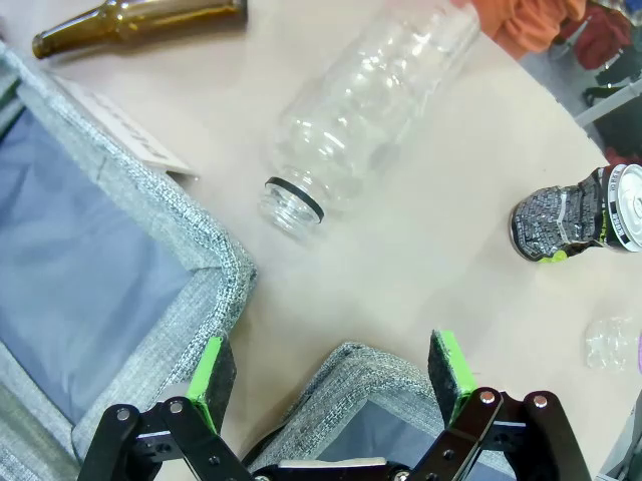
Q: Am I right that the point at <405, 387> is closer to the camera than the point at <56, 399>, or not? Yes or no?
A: yes
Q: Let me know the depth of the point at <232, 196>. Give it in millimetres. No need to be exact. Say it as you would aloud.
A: two hundred fifty-six millimetres
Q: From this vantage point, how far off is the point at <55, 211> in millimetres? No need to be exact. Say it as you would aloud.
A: two hundred thirty-one millimetres
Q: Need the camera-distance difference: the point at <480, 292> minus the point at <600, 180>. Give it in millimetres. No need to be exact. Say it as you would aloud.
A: ninety-five millimetres
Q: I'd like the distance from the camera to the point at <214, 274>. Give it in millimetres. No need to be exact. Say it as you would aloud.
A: two hundred fourteen millimetres
